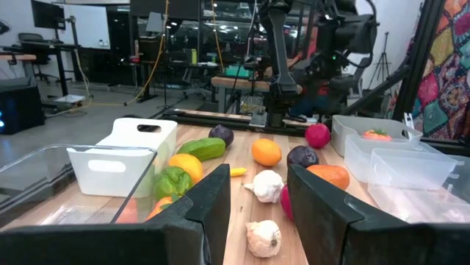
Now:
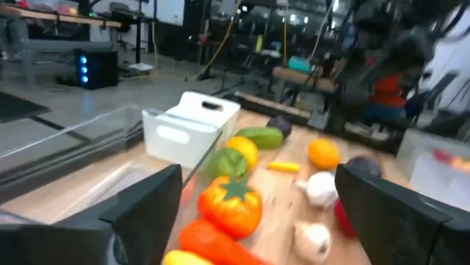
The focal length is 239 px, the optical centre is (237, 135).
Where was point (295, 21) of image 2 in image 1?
[226, 30]
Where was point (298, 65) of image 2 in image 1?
[235, 72]
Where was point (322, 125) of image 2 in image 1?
[263, 125]
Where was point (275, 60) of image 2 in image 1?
[213, 70]
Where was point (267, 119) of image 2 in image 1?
[208, 130]
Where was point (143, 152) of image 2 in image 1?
[77, 193]
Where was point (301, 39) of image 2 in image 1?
[235, 46]
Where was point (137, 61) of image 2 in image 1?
[65, 93]
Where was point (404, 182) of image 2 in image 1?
[339, 162]
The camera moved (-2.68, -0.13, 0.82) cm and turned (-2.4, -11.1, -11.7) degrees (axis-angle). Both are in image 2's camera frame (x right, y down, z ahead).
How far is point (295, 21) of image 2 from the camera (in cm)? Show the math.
Same point in image 1: (226, 30)
Lens distortion: small
With the camera's turn undone = (226, 30) rotated by (2.4, 11.1, 11.7) degrees = (296, 21)
Shift in x = 296 - 295 = 1 px, too small to triangulate
Depth ~ 374.9 cm
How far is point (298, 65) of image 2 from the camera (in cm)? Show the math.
Same point in image 1: (235, 72)
Lens distortion: small
With the camera's turn undone = (235, 72) rotated by (2.4, 11.1, 11.7) degrees = (296, 65)
Shift in x = 296 - 298 = -2 px, too small to triangulate
Depth ~ 243.5 cm
